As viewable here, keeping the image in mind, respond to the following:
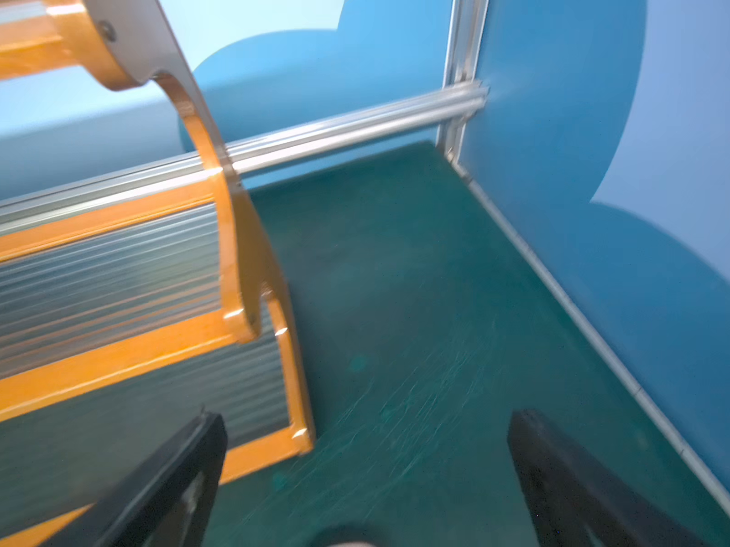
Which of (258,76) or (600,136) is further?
(258,76)

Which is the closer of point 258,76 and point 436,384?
point 436,384

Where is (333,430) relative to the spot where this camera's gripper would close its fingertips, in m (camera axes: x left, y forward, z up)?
(0.033, 0.198, -0.090)

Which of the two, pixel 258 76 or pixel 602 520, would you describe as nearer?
pixel 602 520

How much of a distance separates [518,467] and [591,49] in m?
0.346

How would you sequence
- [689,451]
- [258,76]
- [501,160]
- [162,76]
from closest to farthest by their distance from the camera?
[162,76] → [689,451] → [258,76] → [501,160]

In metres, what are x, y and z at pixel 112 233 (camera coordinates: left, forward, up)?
(0.208, 0.247, 0.031)

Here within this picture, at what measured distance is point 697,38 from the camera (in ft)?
0.693

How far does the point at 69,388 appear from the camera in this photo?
0.568 ft

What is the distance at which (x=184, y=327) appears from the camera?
0.192m

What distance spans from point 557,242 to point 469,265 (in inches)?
4.19

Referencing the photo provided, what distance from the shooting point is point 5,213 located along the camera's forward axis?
0.379 meters

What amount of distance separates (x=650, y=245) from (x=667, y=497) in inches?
7.62

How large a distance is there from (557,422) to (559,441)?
10.22 inches

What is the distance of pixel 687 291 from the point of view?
0.261 metres

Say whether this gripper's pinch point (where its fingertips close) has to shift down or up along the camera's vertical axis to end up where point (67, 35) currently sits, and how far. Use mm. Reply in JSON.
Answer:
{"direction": "up", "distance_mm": 122}

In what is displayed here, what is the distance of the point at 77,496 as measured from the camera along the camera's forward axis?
26.4 centimetres

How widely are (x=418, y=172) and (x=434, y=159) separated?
0.146 feet

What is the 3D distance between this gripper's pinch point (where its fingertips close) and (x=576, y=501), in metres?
0.052

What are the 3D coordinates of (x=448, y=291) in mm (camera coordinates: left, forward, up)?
(-100, 374, -20)

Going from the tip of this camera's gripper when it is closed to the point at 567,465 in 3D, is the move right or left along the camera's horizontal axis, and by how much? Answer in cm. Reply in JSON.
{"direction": "right", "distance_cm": 4.7}

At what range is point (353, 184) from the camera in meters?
0.494

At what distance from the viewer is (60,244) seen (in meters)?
0.236

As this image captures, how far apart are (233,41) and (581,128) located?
402mm

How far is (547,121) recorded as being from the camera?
0.351 meters

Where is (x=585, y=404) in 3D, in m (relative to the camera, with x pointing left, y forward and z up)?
(-0.209, 0.299, -0.116)

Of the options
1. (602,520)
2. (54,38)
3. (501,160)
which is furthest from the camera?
(501,160)
